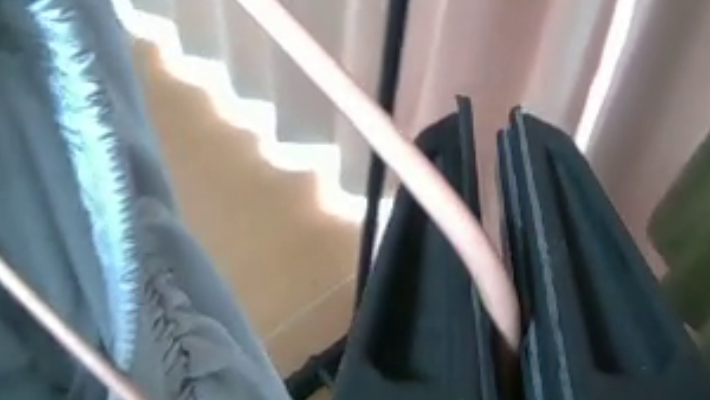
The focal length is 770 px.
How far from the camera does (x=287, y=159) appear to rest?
1.433m

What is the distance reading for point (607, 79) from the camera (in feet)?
2.640

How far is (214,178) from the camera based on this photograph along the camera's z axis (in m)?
1.415

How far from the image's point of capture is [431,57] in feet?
3.259

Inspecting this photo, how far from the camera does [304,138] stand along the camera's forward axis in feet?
4.615

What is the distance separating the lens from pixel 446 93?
40.15 inches

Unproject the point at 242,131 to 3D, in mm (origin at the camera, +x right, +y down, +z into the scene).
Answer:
(-207, -131, 1490)

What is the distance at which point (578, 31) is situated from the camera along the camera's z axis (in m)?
0.801

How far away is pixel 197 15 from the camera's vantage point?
1408mm

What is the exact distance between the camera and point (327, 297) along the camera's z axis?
1258 millimetres

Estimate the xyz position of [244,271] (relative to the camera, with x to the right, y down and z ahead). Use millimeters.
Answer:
(-175, 116, 1294)

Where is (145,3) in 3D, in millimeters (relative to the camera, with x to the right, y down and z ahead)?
(-398, -380, 1518)
